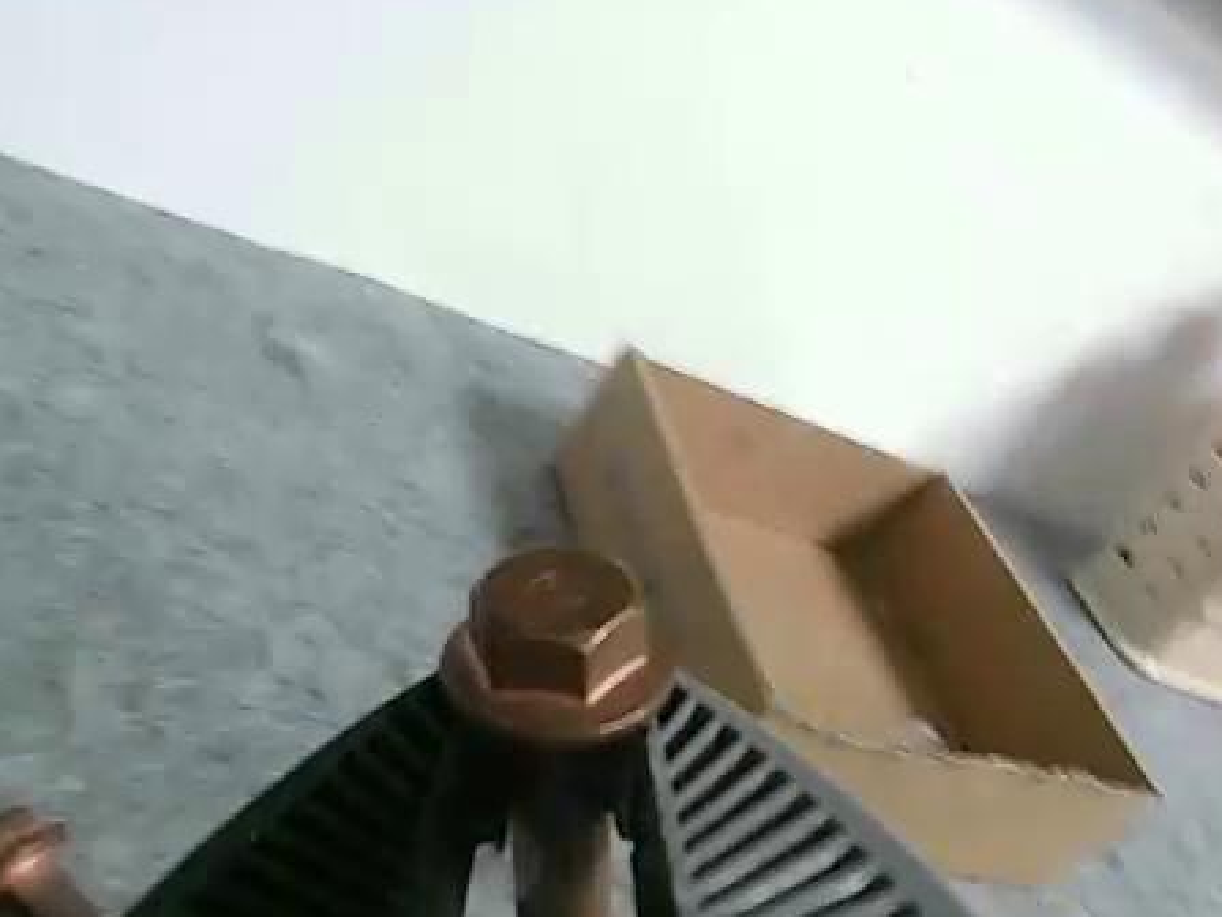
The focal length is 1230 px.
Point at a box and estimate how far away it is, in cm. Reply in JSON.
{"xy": [822, 574], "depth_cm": 50.0}
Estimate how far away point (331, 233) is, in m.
0.470
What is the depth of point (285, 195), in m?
0.455
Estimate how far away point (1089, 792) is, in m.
0.374
